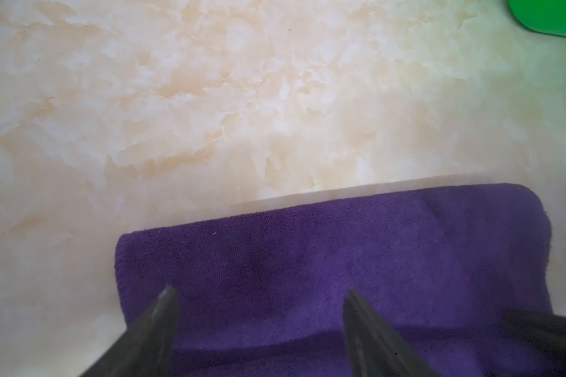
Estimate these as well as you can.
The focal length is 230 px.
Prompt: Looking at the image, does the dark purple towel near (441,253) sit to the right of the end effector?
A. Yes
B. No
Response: A. Yes

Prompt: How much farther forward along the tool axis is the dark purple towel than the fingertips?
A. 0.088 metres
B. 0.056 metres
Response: B. 0.056 metres

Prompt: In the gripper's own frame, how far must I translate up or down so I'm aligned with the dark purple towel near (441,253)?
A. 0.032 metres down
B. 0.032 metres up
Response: A. 0.032 metres down

